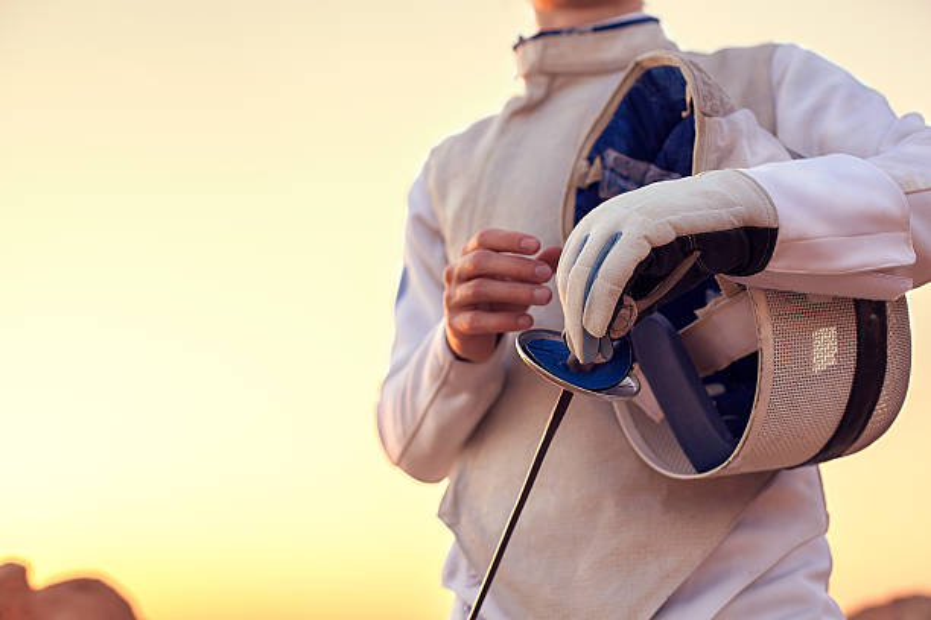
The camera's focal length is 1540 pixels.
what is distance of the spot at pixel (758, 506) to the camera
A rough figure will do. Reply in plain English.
I'd estimate 1.3 m.
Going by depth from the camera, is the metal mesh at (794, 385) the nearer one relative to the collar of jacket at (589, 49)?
Yes
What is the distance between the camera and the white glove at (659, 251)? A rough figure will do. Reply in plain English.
Roughly 1.0 m.
